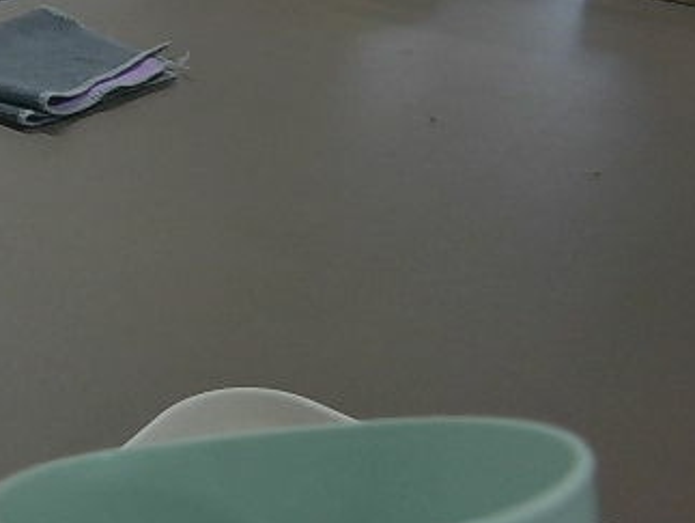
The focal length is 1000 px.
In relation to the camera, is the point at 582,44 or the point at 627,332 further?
the point at 582,44

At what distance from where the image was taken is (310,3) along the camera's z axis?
73.1cm

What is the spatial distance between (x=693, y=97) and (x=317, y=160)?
0.806 ft

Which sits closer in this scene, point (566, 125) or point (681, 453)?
point (681, 453)

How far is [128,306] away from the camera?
14.64 inches

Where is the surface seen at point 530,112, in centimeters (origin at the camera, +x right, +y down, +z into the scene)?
(10.1, -8.3, 56.9)

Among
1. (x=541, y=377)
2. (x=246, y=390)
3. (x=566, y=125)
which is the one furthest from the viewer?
(x=566, y=125)

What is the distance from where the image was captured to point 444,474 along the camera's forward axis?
0.637ft

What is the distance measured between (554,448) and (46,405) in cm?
18.0

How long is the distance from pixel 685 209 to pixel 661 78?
0.593ft

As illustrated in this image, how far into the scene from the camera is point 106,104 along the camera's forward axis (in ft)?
1.768

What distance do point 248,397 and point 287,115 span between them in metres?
0.262

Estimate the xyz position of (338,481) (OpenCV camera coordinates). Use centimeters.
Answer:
(-0.2, 4.0, 18.9)

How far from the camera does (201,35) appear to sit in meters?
0.648

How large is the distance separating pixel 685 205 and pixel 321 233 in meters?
0.174

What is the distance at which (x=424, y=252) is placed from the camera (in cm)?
42.4

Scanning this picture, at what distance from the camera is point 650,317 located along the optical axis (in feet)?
1.300

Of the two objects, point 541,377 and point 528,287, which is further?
point 528,287

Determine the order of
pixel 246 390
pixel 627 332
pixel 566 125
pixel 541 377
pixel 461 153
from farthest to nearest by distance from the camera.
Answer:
1. pixel 566 125
2. pixel 461 153
3. pixel 627 332
4. pixel 541 377
5. pixel 246 390

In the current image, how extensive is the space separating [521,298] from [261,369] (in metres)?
0.113

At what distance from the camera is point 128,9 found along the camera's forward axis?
2.261 ft

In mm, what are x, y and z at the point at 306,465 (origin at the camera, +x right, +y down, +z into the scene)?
(-8, 38, 188)

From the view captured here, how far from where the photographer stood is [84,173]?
1.523 feet
